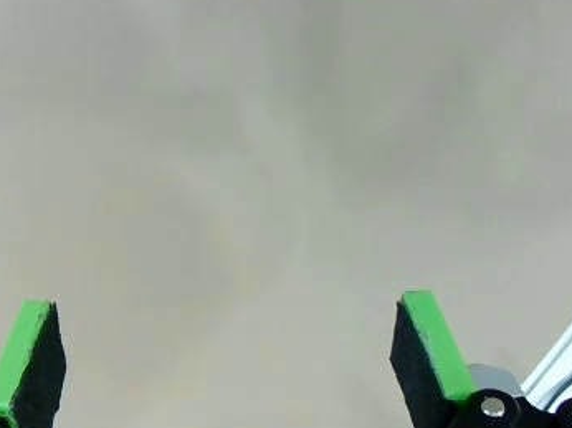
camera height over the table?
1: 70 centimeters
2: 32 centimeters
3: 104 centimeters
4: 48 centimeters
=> 2
